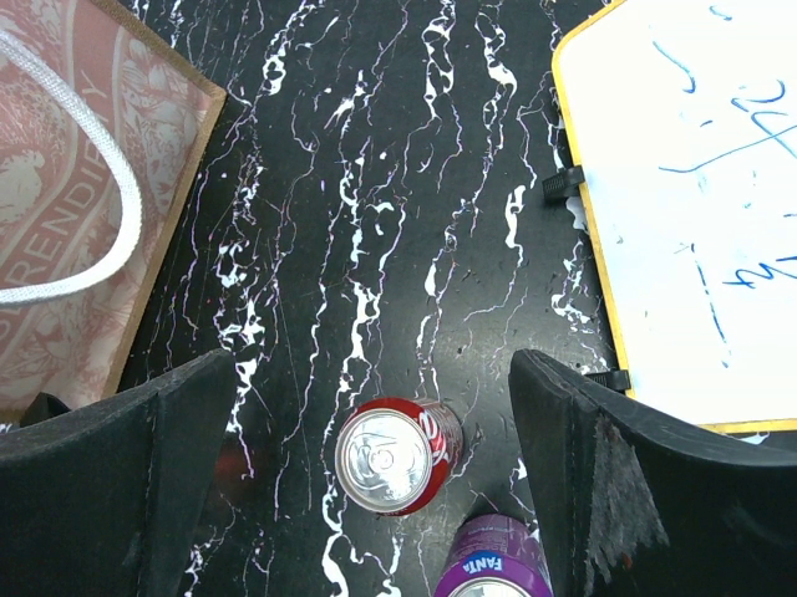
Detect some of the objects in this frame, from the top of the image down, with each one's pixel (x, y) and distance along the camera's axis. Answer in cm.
- whiteboard with yellow frame: [680, 116]; 30.8 cm
- red soda can: [392, 455]; 26.0 cm
- purple can: [491, 555]; 25.6 cm

